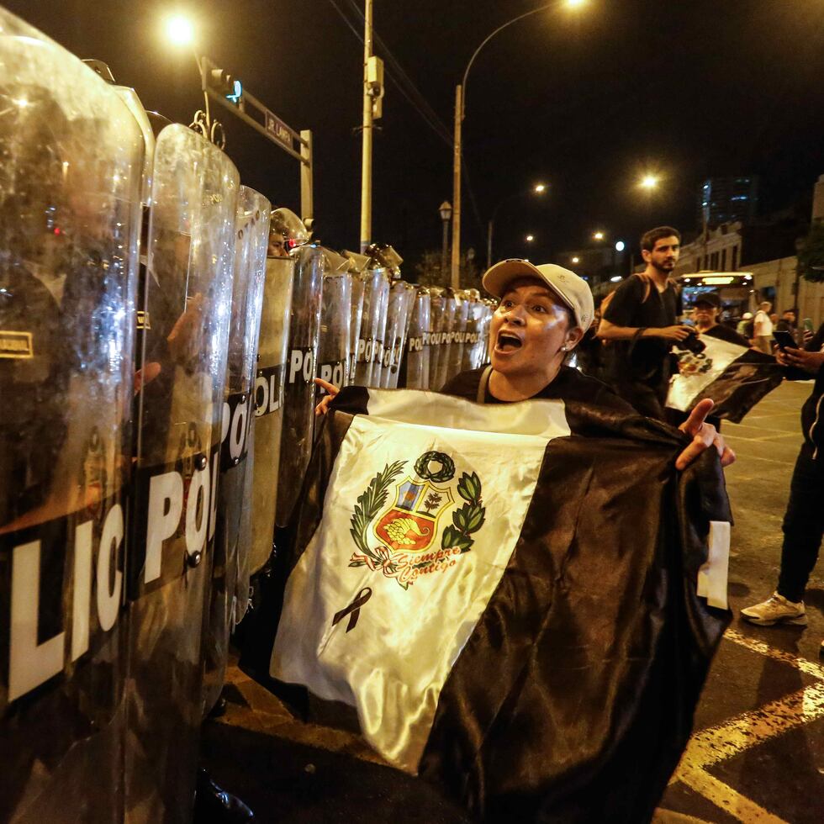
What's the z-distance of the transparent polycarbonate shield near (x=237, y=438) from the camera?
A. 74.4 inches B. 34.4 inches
A.
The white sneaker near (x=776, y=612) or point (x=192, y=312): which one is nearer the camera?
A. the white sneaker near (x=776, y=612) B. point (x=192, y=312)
B.
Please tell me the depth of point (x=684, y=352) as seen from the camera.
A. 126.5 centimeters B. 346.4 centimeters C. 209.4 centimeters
B.
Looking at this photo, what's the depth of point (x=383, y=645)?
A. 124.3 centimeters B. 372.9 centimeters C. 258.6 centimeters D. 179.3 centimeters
D.
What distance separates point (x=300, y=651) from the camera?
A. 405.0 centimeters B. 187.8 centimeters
B.
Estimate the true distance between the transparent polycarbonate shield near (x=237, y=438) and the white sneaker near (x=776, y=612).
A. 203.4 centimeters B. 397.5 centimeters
A.
